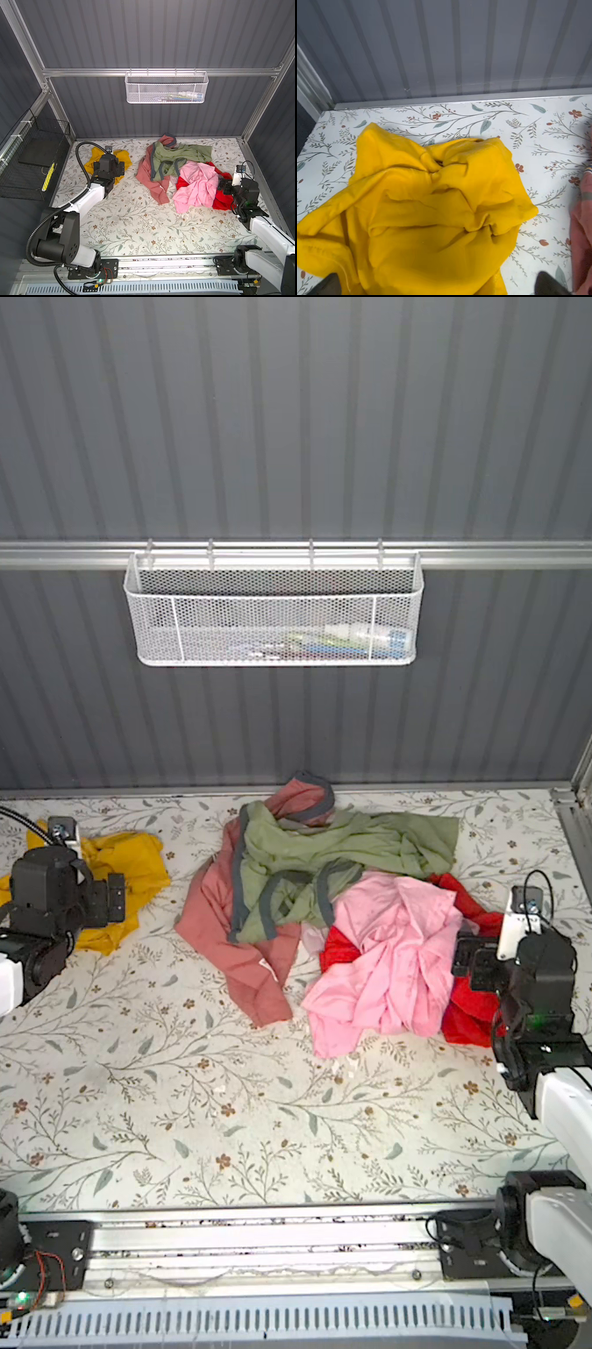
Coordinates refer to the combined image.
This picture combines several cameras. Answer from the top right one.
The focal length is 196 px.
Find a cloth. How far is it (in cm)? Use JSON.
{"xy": [429, 224], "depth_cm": 21.0}
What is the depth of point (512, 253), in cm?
23.6
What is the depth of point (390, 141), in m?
0.271
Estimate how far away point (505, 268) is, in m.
0.230
